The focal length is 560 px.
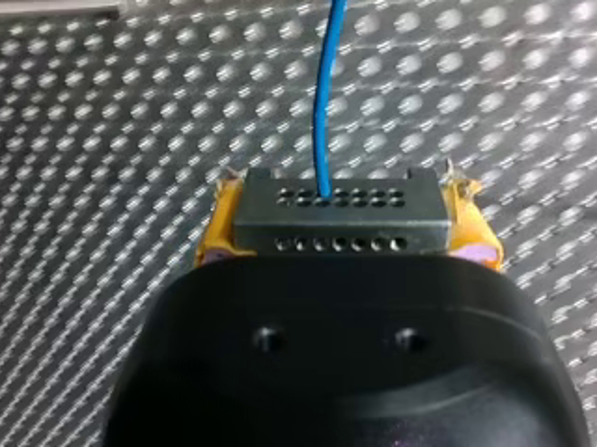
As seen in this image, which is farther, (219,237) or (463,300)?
(219,237)

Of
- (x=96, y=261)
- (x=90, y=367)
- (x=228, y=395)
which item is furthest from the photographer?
(x=90, y=367)

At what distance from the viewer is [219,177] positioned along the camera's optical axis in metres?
0.342

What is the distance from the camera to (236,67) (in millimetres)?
310

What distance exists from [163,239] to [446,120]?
0.651 ft

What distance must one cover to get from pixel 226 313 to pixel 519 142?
239 millimetres

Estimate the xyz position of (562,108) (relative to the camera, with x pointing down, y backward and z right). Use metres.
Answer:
(-0.056, -0.267, 0.128)

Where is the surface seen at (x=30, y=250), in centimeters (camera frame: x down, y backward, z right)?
(2.0, -41.6, -19.4)

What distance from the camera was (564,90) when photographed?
26.4cm

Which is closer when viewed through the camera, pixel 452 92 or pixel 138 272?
pixel 452 92

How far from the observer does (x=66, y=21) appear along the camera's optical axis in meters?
0.331

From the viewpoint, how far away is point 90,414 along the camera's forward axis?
472mm

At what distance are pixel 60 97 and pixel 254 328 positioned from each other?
31.9cm

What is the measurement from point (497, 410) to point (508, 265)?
25.6cm

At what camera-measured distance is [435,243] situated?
11.8 cm

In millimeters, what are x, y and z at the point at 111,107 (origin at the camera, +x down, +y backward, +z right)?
(-71, -345, -113)

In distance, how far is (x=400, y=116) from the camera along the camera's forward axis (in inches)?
11.53

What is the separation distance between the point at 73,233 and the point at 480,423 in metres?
0.374

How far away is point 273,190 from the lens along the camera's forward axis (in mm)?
129

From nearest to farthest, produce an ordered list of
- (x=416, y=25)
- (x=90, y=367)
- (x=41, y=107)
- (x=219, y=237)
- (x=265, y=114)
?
(x=219, y=237), (x=416, y=25), (x=265, y=114), (x=41, y=107), (x=90, y=367)

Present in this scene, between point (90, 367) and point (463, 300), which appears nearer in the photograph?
point (463, 300)

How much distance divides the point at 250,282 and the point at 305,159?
23.5cm

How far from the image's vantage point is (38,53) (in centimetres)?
34.4
